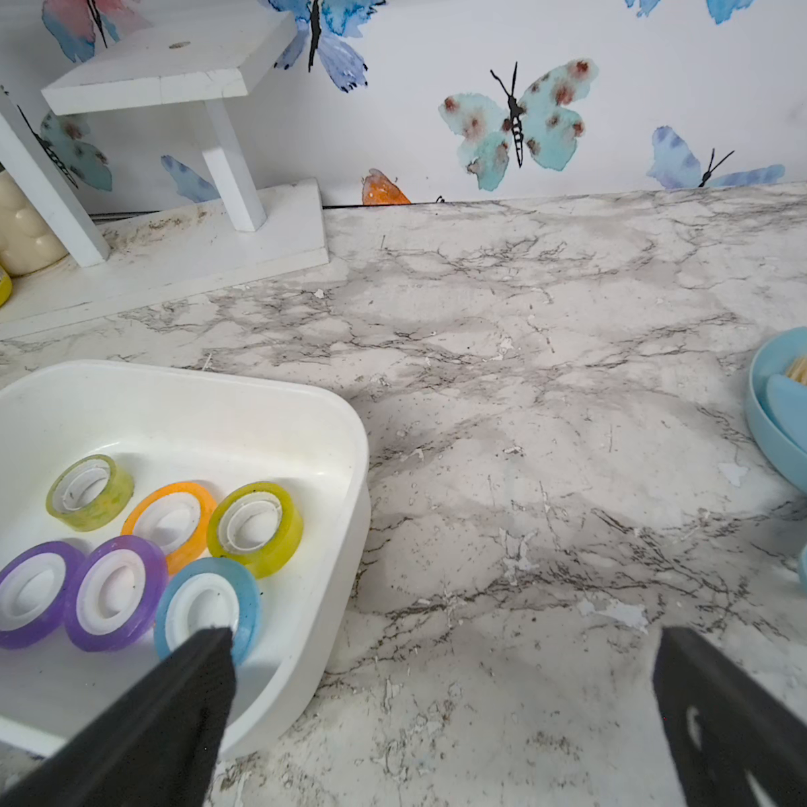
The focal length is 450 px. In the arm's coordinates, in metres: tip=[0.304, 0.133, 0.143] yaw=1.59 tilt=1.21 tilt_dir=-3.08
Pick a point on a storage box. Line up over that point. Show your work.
Storage box: pixel (171, 378)
Going straight down, the gripper lands at: (465, 754)
Offset right in the picture ≈ -0.165 m
Offset up in the picture ≈ 0.161 m
Picture right, in the arm's axes = (cos(yaw), sin(yaw)) = (cos(1.59), sin(1.59)) = (-0.019, 1.000)
Picture up, in the arm's axes = (-sin(yaw), cos(yaw)) = (-1.000, -0.019)
Move = offset right × picture right + offset up × picture up = -0.165 × (-0.019, 1.000) + 0.161 × (-1.000, -0.019) = (-0.158, -0.168) m
New position = tip + move = (0.304, 0.133) + (-0.158, -0.168) = (0.146, -0.035) m
Length of the move = √((-0.158)² + (-0.168)²) = 0.231 m
Already lined up (within 0.02 m)? 0.231 ≥ 0.02, so no
